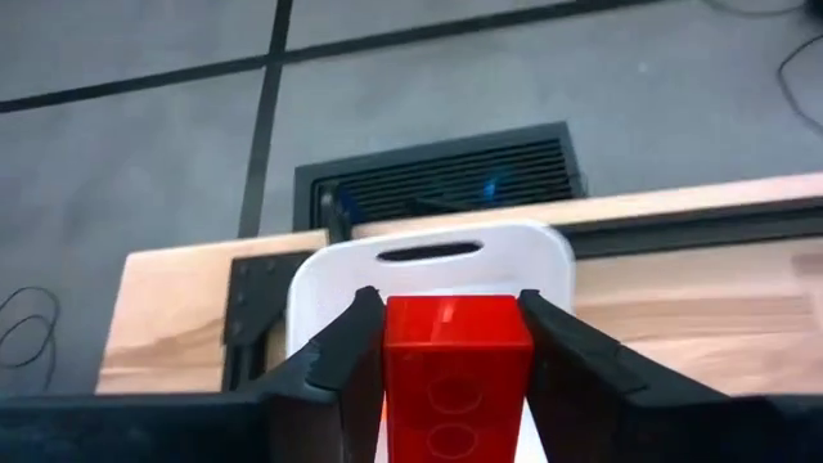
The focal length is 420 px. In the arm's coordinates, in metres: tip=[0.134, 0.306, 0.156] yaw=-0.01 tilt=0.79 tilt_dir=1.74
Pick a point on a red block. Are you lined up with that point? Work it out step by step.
Red block: pixel (458, 347)
Where the gripper would land if it went straight down: (453, 308)
Gap right in the image ~ 0.002 m
Gap up in the image ~ -0.014 m
Image right, in the arm's axes = (cos(yaw), sin(yaw)) = (cos(-0.01), sin(-0.01)) = (1.000, -0.010)
Image up, in the arm's axes = (-sin(yaw), cos(yaw)) = (0.010, 1.000)
Move = gap right * image right + gap up * image up = 0.002 * (1.000, -0.010) + (-0.014) * (0.010, 1.000) = (0.002, -0.014) m
Target = tip + move = (0.134, 0.306) + (0.002, -0.014) = (0.136, 0.292) m
Distance to move = sqrt(0.002**2 + (-0.014)**2) = 0.014 m
Lined up (within 0.02 m)? 0.014 < 0.02, so yes
